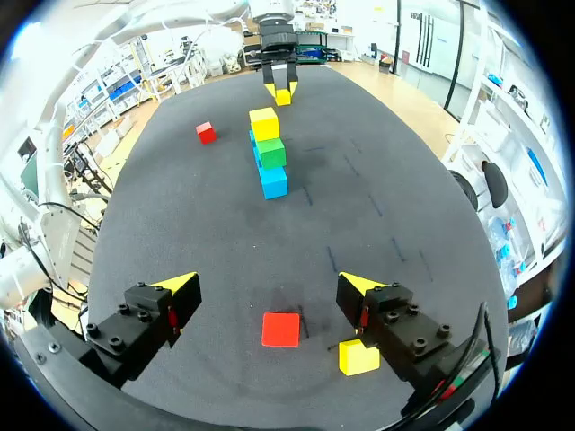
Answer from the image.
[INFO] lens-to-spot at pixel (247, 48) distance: 256.6 cm
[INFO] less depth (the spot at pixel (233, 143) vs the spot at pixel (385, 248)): the spot at pixel (385, 248)
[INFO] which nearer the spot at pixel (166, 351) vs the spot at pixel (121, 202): the spot at pixel (166, 351)
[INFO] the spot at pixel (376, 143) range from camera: 29.2 cm
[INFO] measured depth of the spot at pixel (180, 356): 14.2 cm
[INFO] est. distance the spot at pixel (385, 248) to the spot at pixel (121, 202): 43.8 cm
